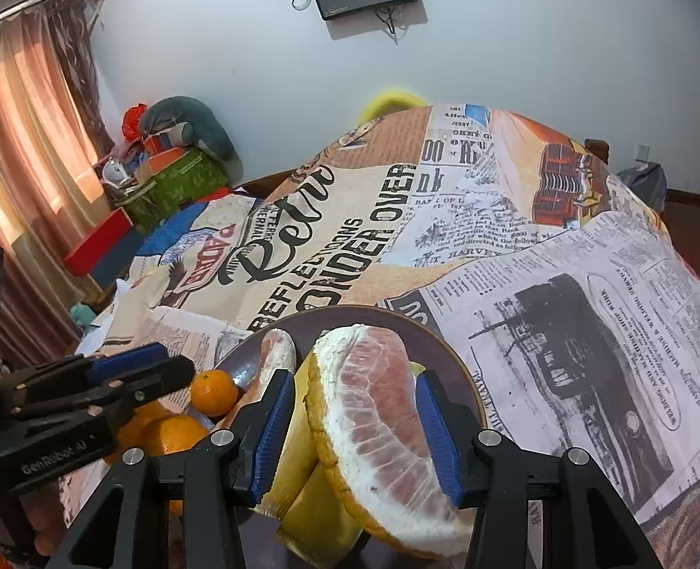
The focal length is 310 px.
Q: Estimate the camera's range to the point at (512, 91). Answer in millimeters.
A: 1011 millimeters
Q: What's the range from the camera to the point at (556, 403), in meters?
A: 0.135 meters
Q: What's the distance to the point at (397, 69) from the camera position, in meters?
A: 1.088 meters
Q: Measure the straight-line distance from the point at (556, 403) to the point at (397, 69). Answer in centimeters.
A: 137.5 centimeters
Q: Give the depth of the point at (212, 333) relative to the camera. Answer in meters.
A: 0.252 meters
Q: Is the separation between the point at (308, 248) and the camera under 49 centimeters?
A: yes
